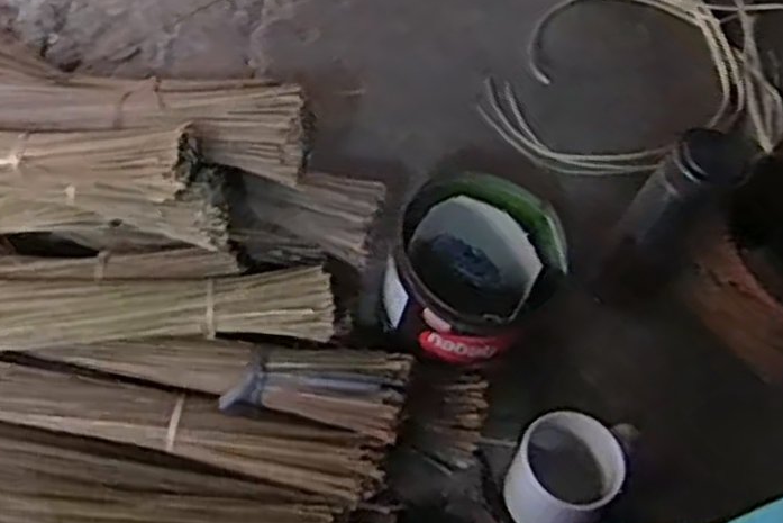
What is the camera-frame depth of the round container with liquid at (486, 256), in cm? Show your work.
Edge pixels: (473, 171), (473, 362)
Physical size parallel to the image plane: about 17.6 cm
Apparent size = 362 - 171 = 191 px
Focal length: about 890 px
Distance from the camera = focal length * physical size / apparent size = 890 * 17.6 / 191 = 82.0 cm
